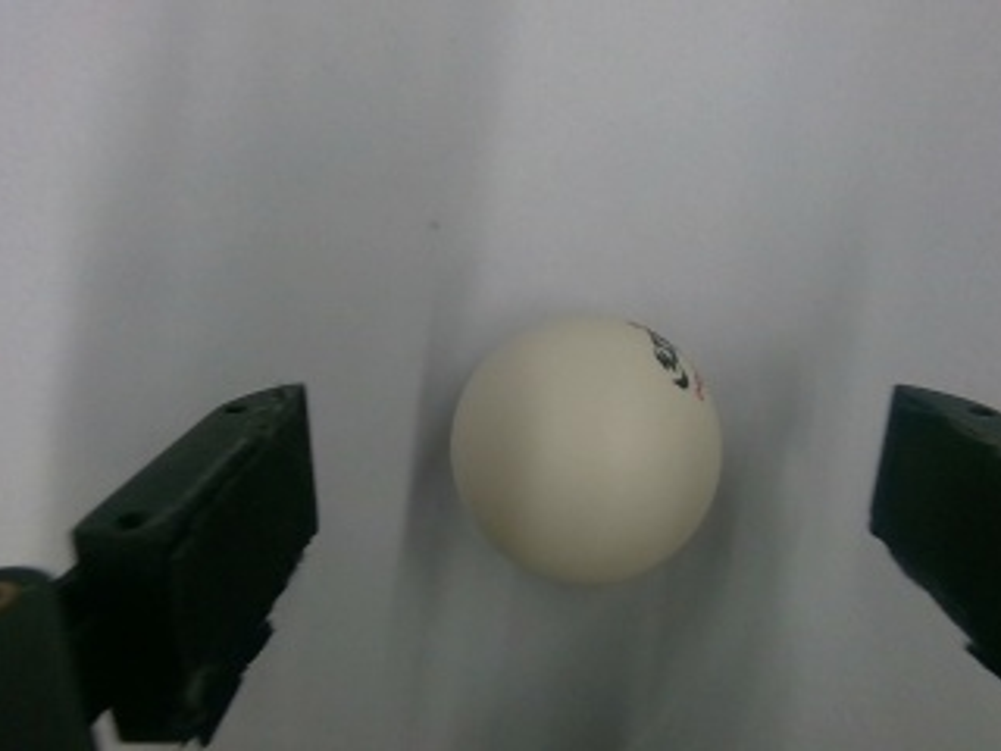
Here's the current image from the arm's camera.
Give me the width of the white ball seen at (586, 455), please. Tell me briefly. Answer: The white ball seen at (586, 455): about 3.9 centimeters.
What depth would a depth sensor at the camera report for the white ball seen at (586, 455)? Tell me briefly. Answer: The white ball seen at (586, 455) sits about 8.9 centimeters away.
